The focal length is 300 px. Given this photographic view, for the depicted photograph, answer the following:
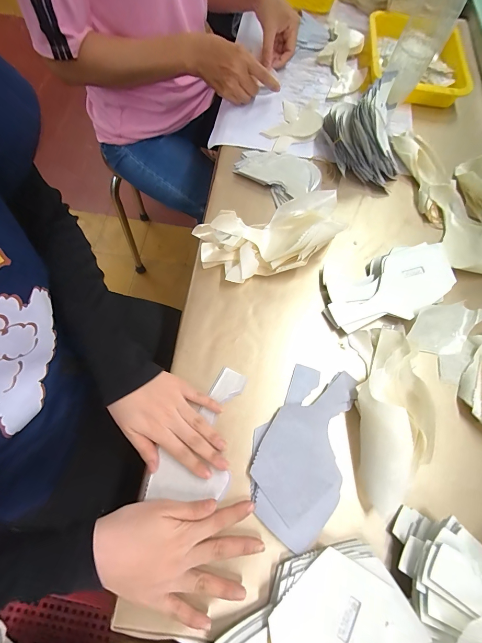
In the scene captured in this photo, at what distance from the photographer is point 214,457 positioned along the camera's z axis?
339mm

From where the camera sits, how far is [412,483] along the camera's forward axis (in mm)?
349

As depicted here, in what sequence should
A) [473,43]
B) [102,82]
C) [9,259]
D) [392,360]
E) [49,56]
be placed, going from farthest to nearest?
[473,43]
[102,82]
[49,56]
[392,360]
[9,259]

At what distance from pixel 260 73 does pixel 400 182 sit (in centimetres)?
30.6

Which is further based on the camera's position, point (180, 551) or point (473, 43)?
point (473, 43)

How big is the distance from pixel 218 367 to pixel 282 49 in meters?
0.624

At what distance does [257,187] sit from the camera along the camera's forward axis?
0.501 metres

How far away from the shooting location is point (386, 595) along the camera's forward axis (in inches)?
11.28

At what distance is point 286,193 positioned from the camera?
481 mm

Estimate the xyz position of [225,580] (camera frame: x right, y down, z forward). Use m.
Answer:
(-0.016, 0.262, 0.301)

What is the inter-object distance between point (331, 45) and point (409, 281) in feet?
1.724

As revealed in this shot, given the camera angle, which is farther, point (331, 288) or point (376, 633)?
point (331, 288)

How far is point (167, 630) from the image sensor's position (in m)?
0.288

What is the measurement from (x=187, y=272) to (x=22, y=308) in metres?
0.975

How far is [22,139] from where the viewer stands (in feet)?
0.868

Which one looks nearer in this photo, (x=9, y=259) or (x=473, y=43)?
(x=9, y=259)

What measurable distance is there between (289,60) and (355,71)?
134mm

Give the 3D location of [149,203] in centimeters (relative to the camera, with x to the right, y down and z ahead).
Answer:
(-36.4, -47.0, 118.4)

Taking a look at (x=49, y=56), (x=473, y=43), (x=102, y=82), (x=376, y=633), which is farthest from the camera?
(x=473, y=43)

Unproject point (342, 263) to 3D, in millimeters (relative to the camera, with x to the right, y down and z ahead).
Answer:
(158, -90, 460)

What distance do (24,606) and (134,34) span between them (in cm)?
104.0

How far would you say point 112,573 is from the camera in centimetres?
26.8

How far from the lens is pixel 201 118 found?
69.6 centimetres
